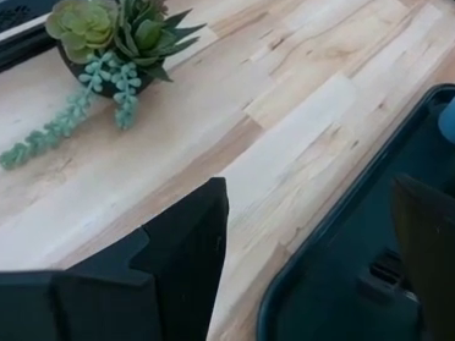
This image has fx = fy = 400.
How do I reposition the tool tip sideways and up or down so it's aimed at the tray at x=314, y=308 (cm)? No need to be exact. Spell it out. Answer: right three centimetres and down twenty-three centimetres
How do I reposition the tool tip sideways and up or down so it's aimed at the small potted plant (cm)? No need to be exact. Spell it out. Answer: left fifteen centimetres and up one centimetre
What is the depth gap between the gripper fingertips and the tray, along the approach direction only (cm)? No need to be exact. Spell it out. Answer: nineteen centimetres
